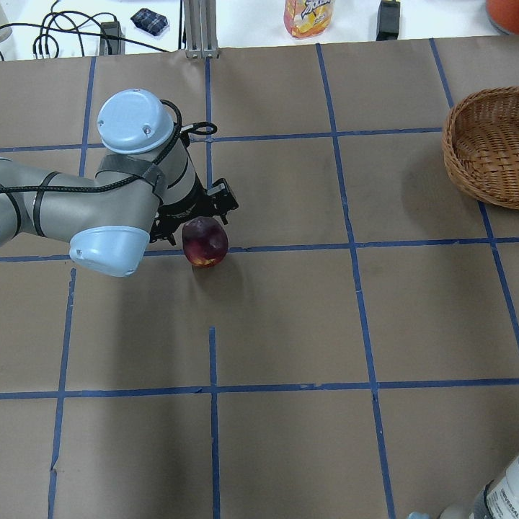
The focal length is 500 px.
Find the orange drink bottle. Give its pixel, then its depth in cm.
(302, 19), 114.2 cm
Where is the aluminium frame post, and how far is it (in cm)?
(200, 30), 100.1 cm
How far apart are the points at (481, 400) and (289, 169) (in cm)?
49.5
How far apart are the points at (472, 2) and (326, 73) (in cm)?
48.6
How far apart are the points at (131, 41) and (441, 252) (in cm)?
84.5
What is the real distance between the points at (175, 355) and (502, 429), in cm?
49.9
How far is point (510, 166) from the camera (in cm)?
90.2
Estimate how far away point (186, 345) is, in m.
0.817
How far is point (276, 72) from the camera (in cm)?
104.3
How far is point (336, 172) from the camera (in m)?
0.938
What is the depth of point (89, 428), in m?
0.772
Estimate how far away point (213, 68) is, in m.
1.046
